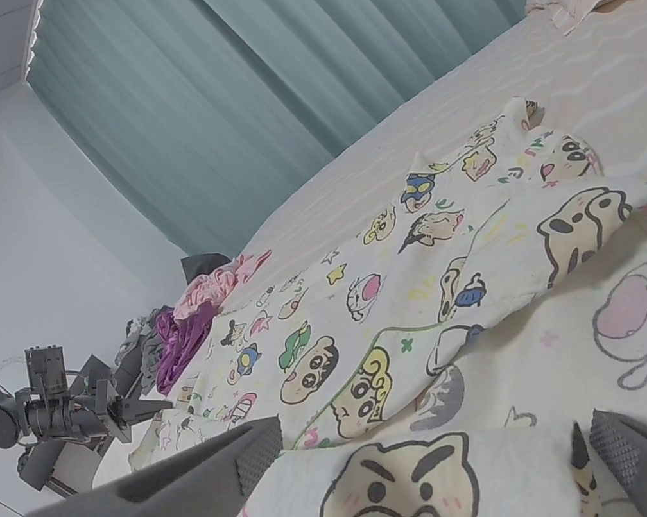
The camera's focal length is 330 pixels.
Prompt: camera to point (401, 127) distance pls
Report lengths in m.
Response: Roughly 0.742 m

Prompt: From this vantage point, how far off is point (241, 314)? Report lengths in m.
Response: Roughly 0.507 m

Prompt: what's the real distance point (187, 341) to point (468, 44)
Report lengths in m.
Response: Roughly 1.457 m

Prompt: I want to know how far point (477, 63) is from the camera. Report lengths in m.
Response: Roughly 0.711 m

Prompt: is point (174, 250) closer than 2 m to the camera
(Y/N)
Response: N

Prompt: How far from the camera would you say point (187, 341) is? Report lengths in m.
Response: Roughly 0.754 m

